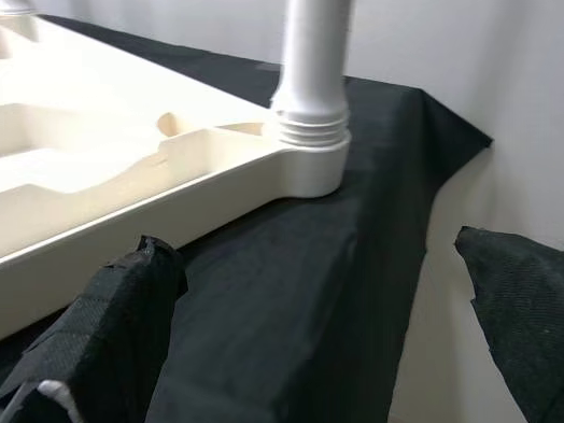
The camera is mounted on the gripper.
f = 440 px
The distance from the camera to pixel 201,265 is 24.9 cm.
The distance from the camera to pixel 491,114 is 53.7 cm.
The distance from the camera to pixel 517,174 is 55.7 cm.
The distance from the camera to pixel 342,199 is 31.7 cm.
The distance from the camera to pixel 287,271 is 25.2 cm.
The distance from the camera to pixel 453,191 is 59.8 cm.
